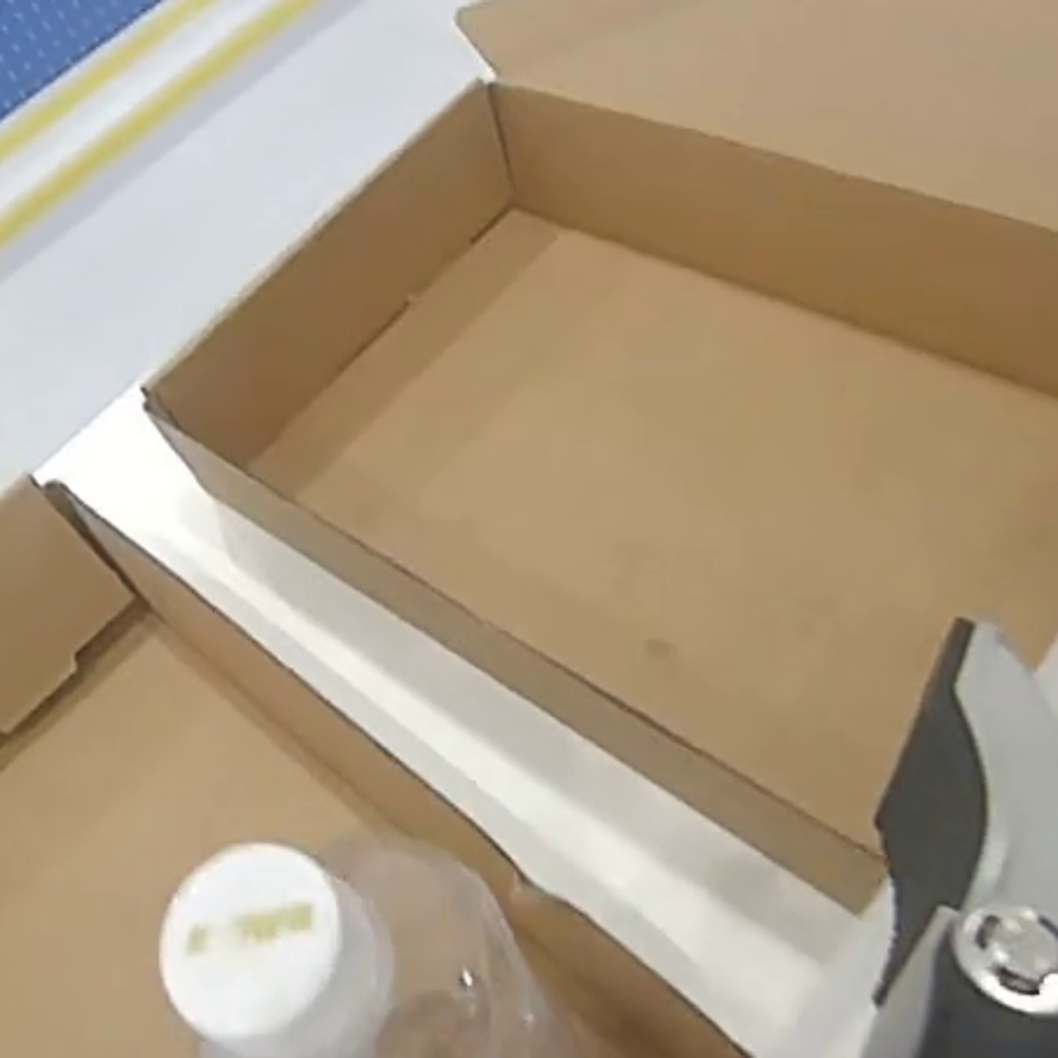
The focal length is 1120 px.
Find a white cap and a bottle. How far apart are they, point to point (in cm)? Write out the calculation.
White cap: at (272, 951), depth ≈ 16.4 cm
Bottle: at (365, 1010), depth ≈ 16.6 cm
Gap across the image ≈ 1.6 cm
Depth gap = 16.6 − 16.4 = 0.2 cm
Distance = √(gap across the image² + depth gap²) = √(1.6² + 0.2²) = 1.6 cm
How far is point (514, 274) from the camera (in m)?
0.502
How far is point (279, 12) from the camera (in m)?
2.419
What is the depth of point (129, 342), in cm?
189.5
